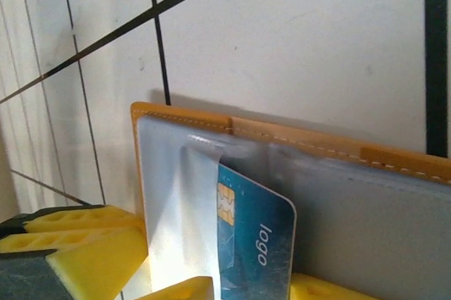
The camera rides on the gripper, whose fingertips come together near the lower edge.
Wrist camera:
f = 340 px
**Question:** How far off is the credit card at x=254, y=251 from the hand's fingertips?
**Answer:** ~14mm

